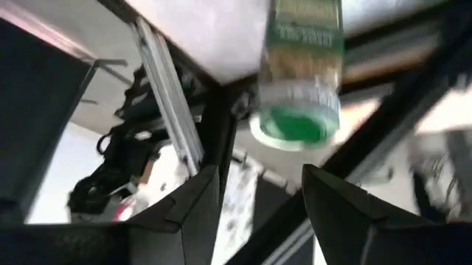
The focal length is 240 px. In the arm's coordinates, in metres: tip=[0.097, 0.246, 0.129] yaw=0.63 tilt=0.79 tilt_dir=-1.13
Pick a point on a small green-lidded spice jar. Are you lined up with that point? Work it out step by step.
Small green-lidded spice jar: pixel (299, 70)
Spot straight below the gripper: (272, 126)
Gap right in the picture ~ 0.009 m
Gap up in the picture ~ 0.014 m
Picture right, in the arm's axes = (cos(yaw), sin(yaw)) = (cos(0.63), sin(0.63)) = (0.808, 0.589)
Picture up, in the arm's axes = (-sin(yaw), cos(yaw)) = (-0.589, 0.808)
Move = gap right * picture right + gap up * picture up = 0.009 * (0.808, 0.589) + 0.014 * (-0.589, 0.808) = (-0.001, 0.017) m
New position = tip + move = (0.097, 0.246) + (-0.001, 0.017) = (0.096, 0.263) m
Length of the move = sqrt((-0.001)**2 + 0.017**2) = 0.017 m
Lined up (within 0.02 m)? 0.017 < 0.02, so yes
